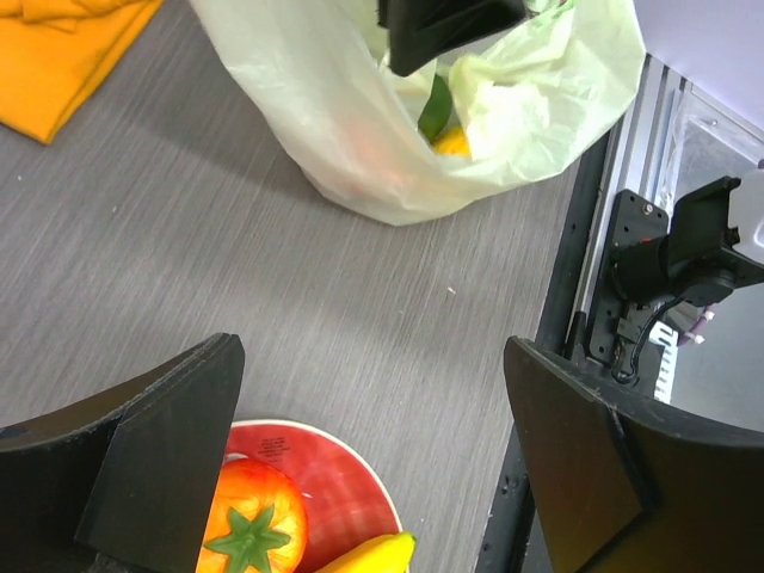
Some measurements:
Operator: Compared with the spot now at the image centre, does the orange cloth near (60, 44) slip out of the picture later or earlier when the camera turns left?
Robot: Later.
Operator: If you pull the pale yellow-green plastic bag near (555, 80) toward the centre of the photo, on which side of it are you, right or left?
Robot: Left.
